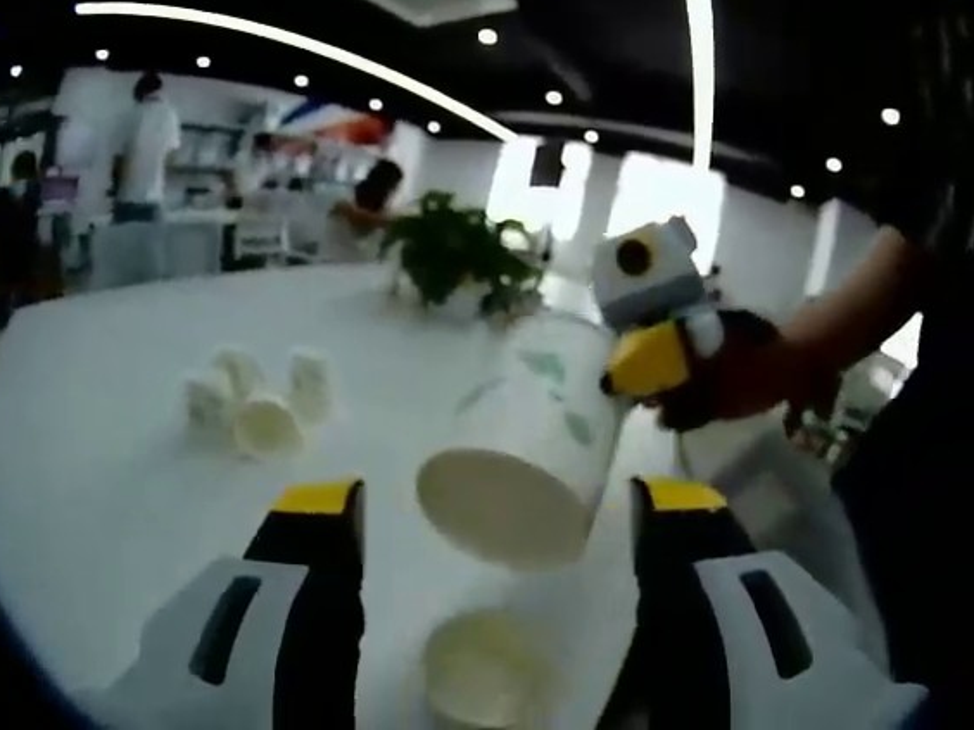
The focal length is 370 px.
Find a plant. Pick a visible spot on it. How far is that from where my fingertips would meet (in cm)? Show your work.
Where the fingertips would meet: pixel (481, 467), depth ~ 12.4 cm
Plant: pixel (453, 247), depth ~ 77.0 cm
Forward = object depth - fingertip depth = 77.0 - 12.4 = 64.6 cm
Right of the fingertips ~ -7.2 cm
Down from the fingertips ~ -21.7 cm
Total distance = sqrt(forward**2 + right**2 + down**2) = sqrt(64.6**2 + (-7.2)**2 + (-21.7)**2) = 68.5 cm
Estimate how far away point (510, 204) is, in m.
5.854
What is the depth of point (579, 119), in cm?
449.3
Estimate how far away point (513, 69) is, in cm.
353.6
